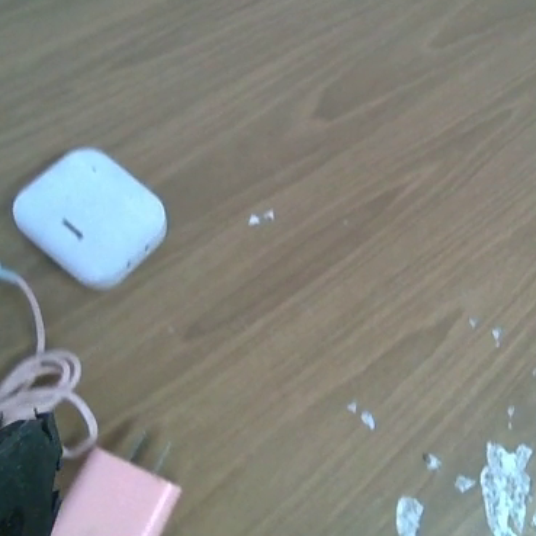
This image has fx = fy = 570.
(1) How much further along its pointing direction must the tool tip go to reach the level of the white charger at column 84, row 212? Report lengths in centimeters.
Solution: 19.4 cm
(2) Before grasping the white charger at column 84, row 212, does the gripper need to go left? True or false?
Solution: true
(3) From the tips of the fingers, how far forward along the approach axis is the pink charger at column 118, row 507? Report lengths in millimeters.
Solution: 91 mm
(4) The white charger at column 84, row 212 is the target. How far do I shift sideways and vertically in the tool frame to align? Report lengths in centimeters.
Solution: left: 11.8 cm; down: 3.5 cm
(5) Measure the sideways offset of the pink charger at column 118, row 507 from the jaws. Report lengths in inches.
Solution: left: 3.2 in
